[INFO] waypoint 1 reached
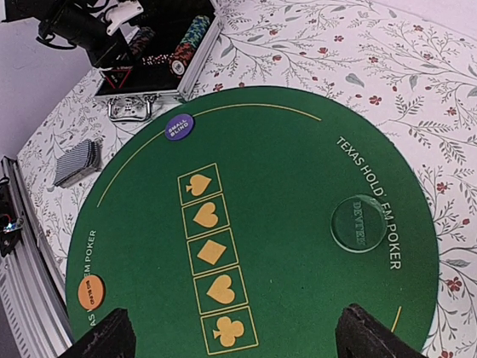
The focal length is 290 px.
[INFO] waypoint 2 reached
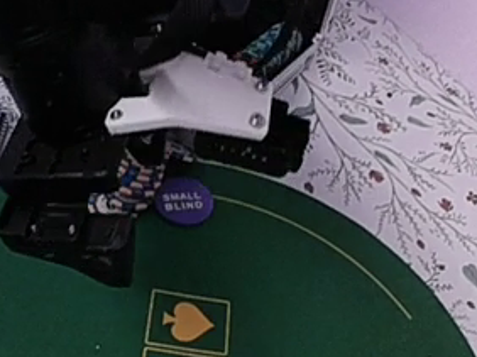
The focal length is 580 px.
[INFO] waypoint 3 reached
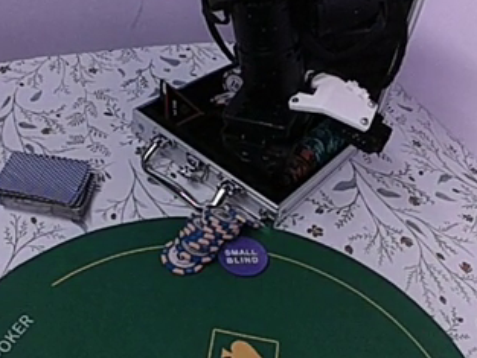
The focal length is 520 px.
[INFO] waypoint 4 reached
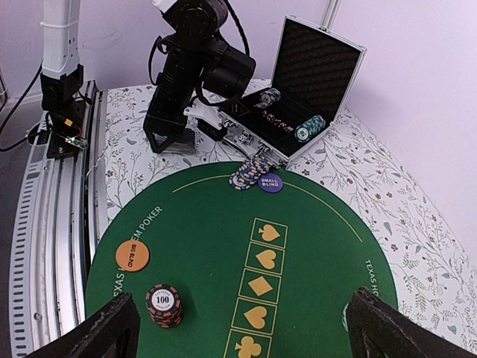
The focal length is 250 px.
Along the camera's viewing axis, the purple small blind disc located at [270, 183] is 0.459 metres out.
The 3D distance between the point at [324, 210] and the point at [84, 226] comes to 0.415 metres.
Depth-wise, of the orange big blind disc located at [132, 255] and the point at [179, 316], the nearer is the point at [179, 316].
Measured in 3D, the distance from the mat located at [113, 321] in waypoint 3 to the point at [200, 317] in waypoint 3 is 0.072 metres.
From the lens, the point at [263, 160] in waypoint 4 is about 0.474 metres away.
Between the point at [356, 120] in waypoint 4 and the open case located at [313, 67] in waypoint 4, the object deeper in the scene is the point at [356, 120] in waypoint 4.
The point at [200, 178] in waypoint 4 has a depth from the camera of 0.443 metres.
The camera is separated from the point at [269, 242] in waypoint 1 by 0.302 metres.
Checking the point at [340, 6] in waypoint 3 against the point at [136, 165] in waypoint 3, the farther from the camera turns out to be the point at [136, 165] in waypoint 3.
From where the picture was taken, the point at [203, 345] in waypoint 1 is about 0.270 metres away.
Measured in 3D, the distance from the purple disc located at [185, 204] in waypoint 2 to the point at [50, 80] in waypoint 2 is 0.220 metres.
